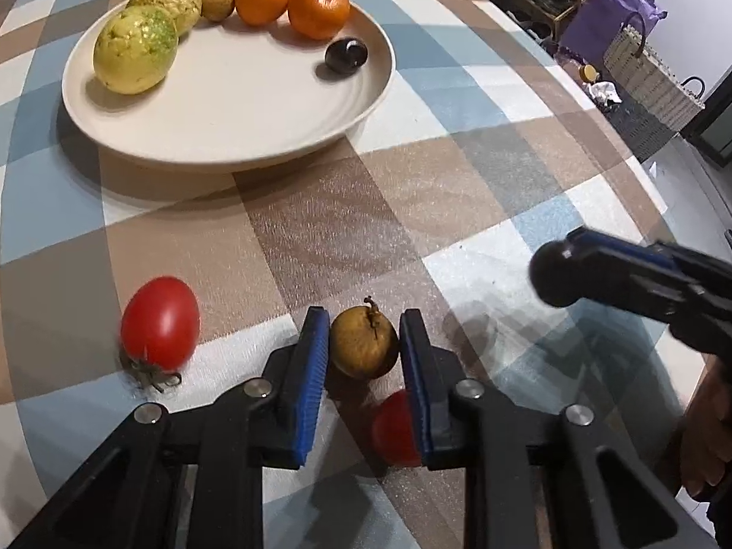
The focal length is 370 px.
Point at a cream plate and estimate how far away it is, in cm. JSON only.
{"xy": [231, 132], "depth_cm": 17.5}
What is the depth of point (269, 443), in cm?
6.6
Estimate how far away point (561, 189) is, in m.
0.228
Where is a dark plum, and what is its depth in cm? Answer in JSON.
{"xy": [347, 56], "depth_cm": 20.3}
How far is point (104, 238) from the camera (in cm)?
13.2
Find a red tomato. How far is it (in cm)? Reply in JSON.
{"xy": [160, 321], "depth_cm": 10.2}
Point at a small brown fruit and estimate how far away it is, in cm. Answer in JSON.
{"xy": [363, 342], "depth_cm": 11.5}
